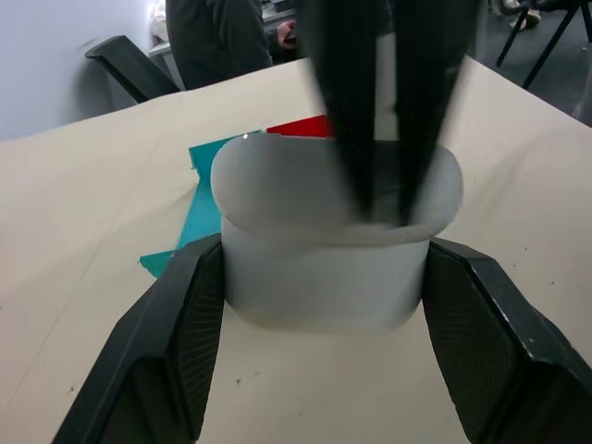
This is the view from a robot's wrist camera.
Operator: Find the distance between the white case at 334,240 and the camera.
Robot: Roughly 7.6 cm.
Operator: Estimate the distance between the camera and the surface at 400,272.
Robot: Roughly 8.2 cm.
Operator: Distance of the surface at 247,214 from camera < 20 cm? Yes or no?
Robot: Yes.
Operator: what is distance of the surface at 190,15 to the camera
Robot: Roughly 95.6 cm.
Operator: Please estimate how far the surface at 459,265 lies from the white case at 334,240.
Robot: Roughly 2.6 cm.
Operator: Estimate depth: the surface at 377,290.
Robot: Roughly 8.3 cm.
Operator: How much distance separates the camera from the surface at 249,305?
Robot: Roughly 8.7 cm.
